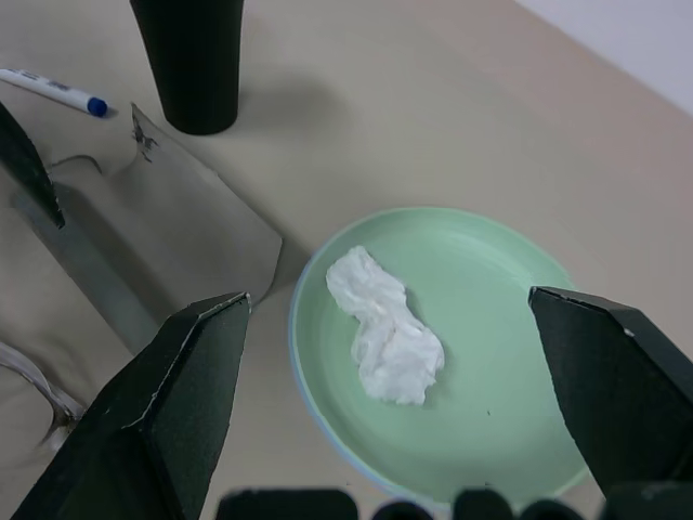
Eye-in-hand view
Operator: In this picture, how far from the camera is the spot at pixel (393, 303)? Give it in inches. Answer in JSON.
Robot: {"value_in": 9.6}
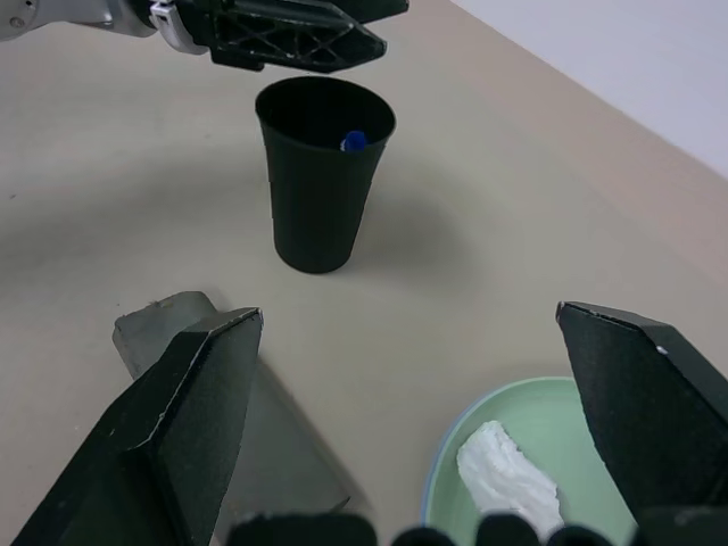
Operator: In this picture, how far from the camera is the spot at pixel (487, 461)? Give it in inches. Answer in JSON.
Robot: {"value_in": 9.1}
